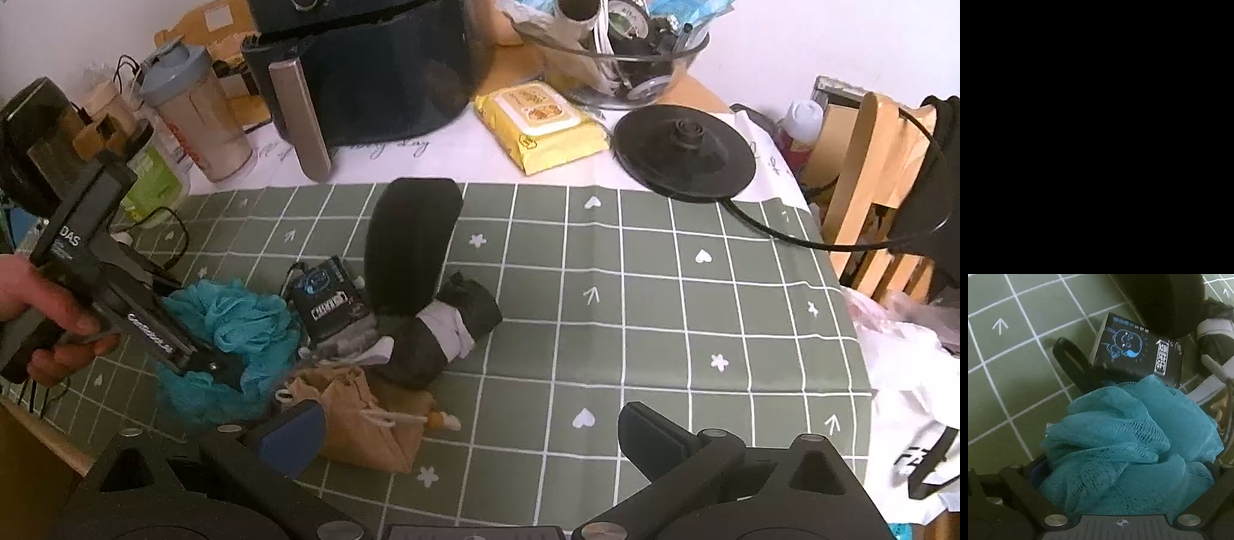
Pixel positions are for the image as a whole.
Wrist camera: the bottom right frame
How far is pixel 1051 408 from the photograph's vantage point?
0.543 feet

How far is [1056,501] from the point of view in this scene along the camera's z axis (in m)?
0.093

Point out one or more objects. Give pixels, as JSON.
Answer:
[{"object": "grey cable", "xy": [1230, 394]}, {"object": "teal mesh bath pouf", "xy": [1130, 430]}]

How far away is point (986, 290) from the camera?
166 millimetres

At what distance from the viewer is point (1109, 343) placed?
0.158 meters

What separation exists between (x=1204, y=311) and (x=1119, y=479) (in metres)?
0.191

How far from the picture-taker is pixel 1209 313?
195 mm

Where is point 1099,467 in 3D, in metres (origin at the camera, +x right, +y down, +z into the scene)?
(-0.001, 0.026, 0.095)

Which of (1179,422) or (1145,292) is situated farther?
(1145,292)

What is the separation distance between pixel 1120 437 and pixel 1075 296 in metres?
0.148

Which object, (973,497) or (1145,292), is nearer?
(973,497)

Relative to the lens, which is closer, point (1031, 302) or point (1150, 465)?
point (1150, 465)

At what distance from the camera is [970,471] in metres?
0.089

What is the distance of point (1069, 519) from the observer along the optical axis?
64 millimetres

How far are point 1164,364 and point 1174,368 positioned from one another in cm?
1.0

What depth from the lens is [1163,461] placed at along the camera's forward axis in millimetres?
103

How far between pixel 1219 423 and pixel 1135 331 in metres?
0.096

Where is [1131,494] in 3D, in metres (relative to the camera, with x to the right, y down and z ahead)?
(0.012, 0.037, 0.090)
